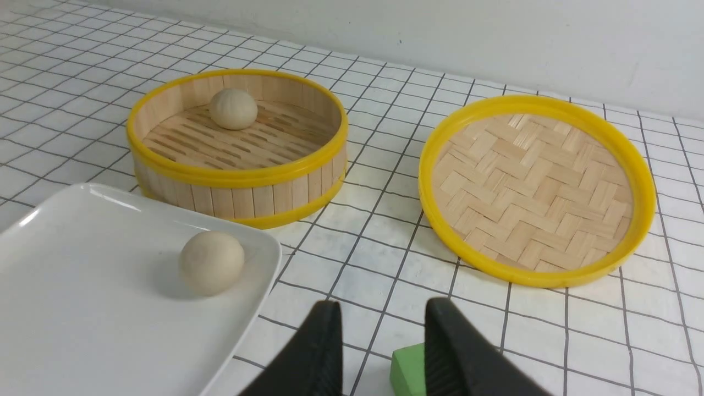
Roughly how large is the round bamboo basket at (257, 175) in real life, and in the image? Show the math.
Physical size ≈ 20.2 cm
Edges: (130, 145), (345, 151)
Apparent size = √((345 − 130)² + (151 − 145)²) = 215 px
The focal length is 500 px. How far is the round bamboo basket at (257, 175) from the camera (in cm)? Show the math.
Depth = focal length × physical size ÷ apparent size = 500 × 20.2 ÷ 215 = 47.0 cm
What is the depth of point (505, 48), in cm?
71.9
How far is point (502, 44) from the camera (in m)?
0.72
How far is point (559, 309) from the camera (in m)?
0.42
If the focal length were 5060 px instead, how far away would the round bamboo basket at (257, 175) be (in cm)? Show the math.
Depth = focal length × physical size ÷ apparent size = 5060 × 20.2 ÷ 215 = 475.4 cm
